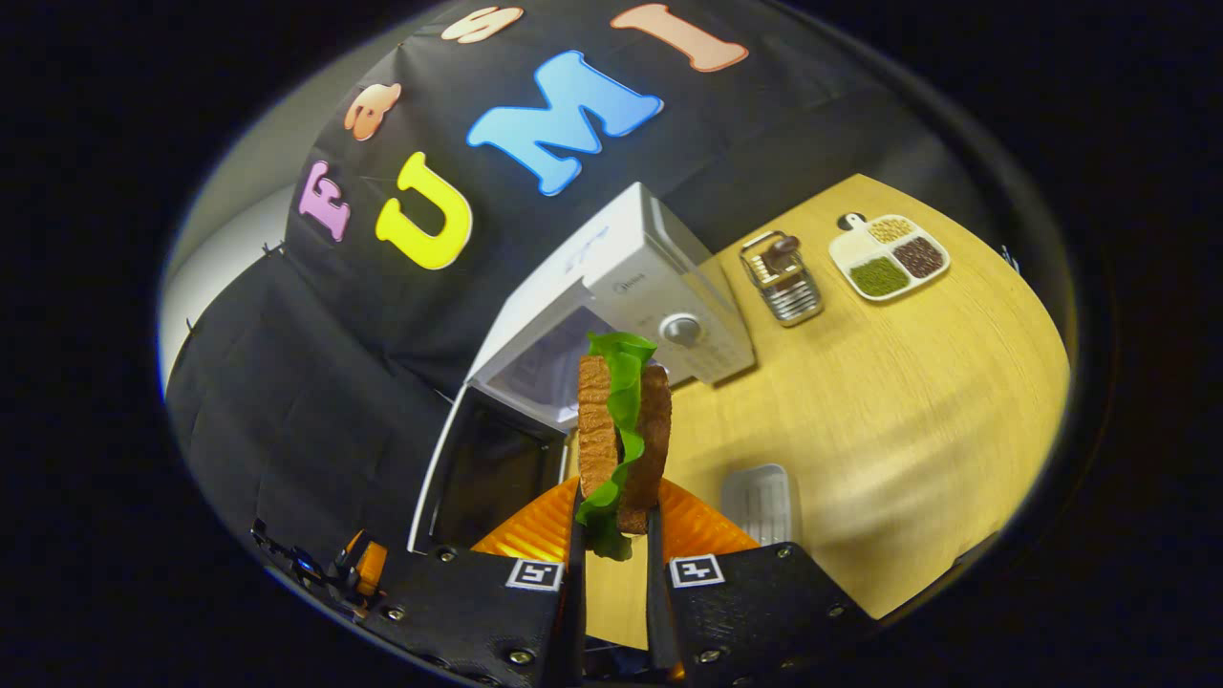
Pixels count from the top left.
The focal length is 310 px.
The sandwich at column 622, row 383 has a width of 35 mm.
